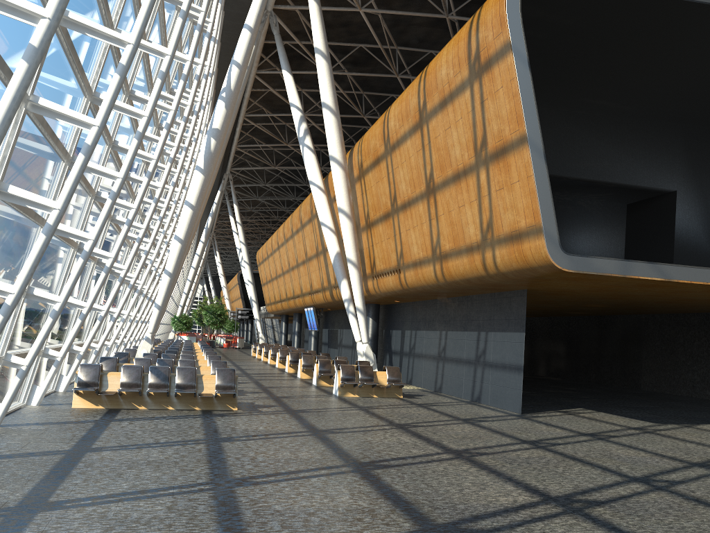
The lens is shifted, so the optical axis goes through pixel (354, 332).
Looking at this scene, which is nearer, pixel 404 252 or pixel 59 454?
pixel 59 454

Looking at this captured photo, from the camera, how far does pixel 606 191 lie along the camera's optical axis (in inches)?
753

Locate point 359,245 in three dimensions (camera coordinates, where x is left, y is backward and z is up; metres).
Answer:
(-0.16, -21.50, 3.08)

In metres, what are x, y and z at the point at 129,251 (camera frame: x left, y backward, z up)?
(7.48, -20.26, 2.69)

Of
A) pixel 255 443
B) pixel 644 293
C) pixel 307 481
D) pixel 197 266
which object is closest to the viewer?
pixel 307 481

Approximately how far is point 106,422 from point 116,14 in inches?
269

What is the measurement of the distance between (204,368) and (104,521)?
10799 millimetres

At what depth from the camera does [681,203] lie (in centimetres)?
1867

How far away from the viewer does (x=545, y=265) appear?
11135 millimetres

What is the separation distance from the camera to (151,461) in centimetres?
773

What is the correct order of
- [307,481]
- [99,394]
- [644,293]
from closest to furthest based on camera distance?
[307,481], [99,394], [644,293]

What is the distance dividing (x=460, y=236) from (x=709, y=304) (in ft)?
26.2

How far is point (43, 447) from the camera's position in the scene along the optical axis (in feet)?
27.2

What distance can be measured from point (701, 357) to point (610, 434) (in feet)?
43.4

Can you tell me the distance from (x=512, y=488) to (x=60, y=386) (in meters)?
11.8

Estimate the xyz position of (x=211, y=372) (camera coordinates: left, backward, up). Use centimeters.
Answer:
(371, -1585, -102)

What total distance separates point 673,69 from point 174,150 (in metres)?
12.4

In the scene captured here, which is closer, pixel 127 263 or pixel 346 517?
pixel 346 517

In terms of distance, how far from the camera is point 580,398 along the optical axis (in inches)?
787

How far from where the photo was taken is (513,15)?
10.6m

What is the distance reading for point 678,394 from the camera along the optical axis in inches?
933

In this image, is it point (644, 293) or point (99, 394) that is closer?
point (99, 394)

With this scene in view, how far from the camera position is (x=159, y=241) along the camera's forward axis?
67.3 feet
